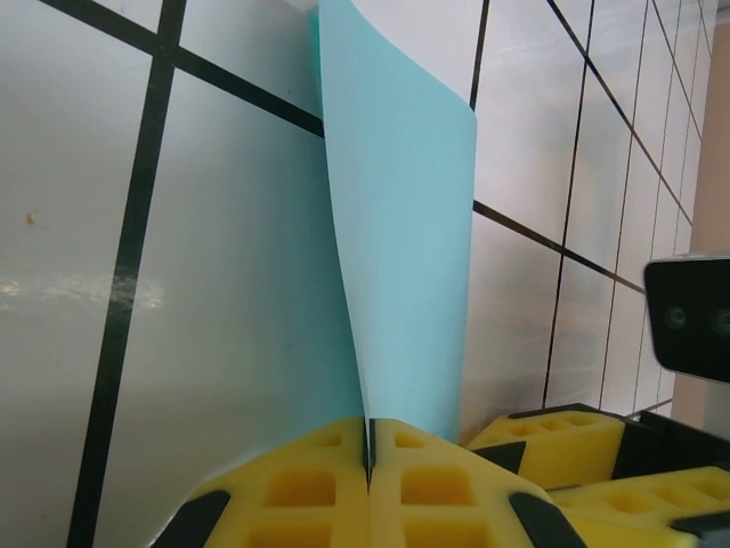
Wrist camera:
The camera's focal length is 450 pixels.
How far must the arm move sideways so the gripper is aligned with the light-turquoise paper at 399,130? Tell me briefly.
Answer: Roughly 8 millimetres right for the light-turquoise paper.
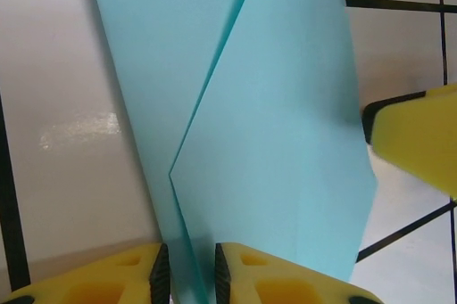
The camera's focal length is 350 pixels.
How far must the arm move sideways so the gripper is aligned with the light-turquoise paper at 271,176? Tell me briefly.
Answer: Roughly 26 millimetres right for the light-turquoise paper at 271,176.
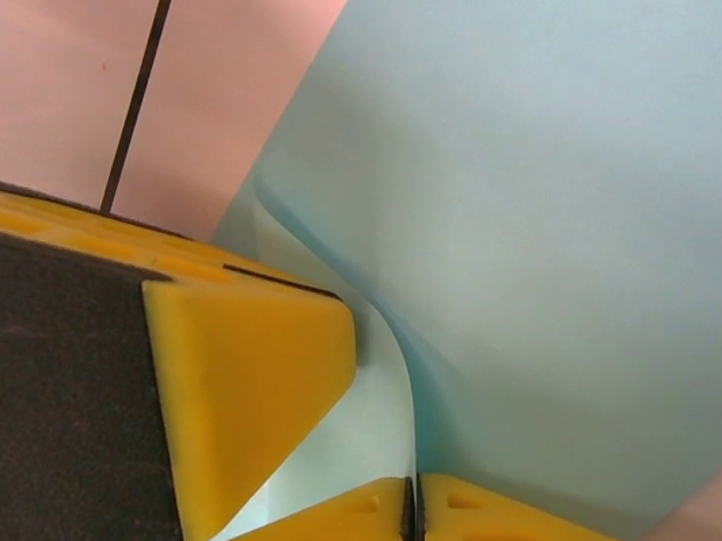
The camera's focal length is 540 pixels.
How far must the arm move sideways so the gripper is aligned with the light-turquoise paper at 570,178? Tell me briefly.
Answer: Roughly 24 millimetres right for the light-turquoise paper.
